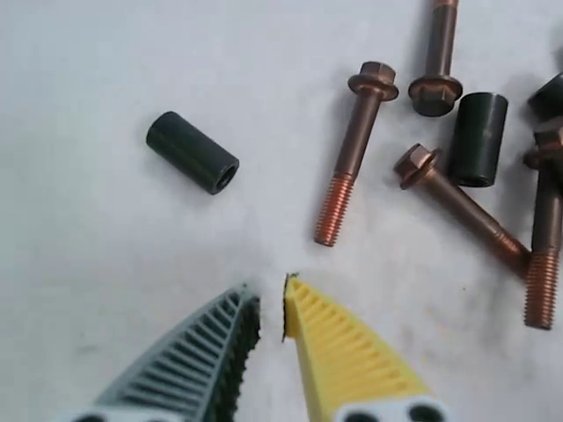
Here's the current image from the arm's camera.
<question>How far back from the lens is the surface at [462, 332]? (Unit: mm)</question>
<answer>162 millimetres</answer>
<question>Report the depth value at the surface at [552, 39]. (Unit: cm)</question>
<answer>17.8 centimetres</answer>
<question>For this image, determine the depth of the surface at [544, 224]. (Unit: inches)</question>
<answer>6.1 inches</answer>
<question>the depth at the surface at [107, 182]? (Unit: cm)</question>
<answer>17.3 centimetres</answer>
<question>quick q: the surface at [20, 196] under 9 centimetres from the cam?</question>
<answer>No</answer>
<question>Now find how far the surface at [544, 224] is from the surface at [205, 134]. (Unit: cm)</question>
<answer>14.3 centimetres</answer>
